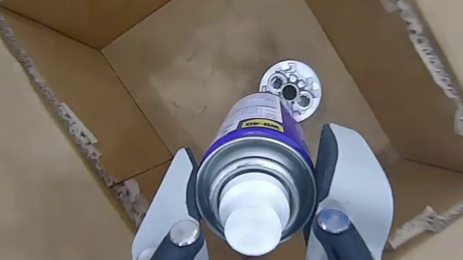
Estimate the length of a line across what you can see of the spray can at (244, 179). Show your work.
Real span ≈ 4.2 cm
Opposite edges: (196, 205), (306, 148)
Span in pixels = √((306 - 196)² + (205 - 148)²) = 124 px
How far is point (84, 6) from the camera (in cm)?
27.9
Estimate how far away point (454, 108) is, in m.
0.222
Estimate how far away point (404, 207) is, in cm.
26.5
